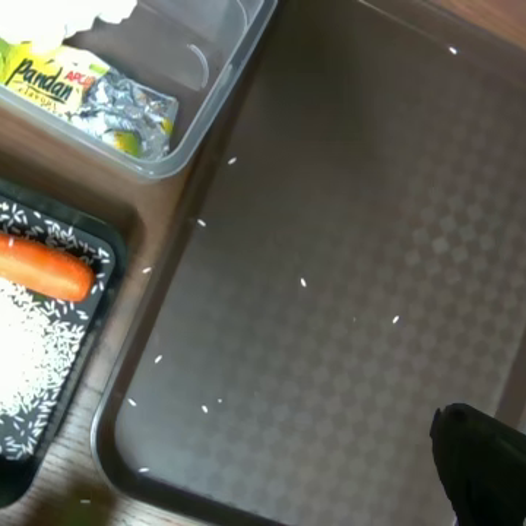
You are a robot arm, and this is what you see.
Tell me whether the jaws would still fall short of the wrapper at x=84, y=103 once pushed 500 mm along their axis.
[a] Yes
[b] No
[b] No
Is the arm lined up on the wrapper at x=84, y=103, give or take 50 mm?
[a] Yes
[b] No
[b] No
